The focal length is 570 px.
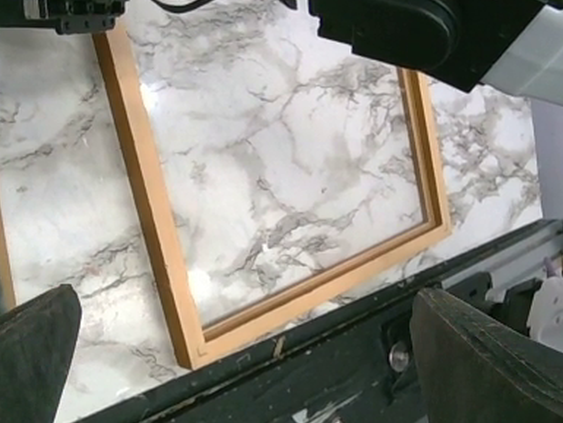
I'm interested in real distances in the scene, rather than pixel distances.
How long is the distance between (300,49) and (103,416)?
1.082ft

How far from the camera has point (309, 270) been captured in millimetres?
496

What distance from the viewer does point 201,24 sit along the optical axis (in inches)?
16.87

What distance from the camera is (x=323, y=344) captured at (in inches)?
20.01

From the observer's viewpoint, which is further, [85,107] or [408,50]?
[85,107]

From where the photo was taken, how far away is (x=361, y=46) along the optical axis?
0.223 meters

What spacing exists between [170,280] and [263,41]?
21.1 cm

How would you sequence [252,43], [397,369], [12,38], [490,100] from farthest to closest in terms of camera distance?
[490,100] → [397,369] → [252,43] → [12,38]

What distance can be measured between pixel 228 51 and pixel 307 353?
0.259 metres

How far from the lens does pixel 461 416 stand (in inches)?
4.34

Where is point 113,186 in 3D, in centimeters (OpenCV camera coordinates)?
(-11.2, -1.6, 37.9)

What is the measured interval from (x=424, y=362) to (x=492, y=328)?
0.030 meters

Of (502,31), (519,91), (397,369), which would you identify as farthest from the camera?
(397,369)

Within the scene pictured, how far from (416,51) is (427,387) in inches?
5.12

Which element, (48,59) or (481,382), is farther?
(48,59)

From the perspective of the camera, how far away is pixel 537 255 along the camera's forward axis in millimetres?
778

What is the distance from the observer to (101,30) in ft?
0.934

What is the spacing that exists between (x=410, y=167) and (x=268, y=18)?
219 mm

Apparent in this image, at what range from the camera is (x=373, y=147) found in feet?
1.822

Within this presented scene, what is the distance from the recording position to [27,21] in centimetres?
26.6

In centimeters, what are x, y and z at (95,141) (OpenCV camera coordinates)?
(-12.1, -4.6, 37.2)

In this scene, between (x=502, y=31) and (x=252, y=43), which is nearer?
(x=502, y=31)

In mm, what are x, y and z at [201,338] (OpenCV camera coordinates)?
(-57, 89, 399)
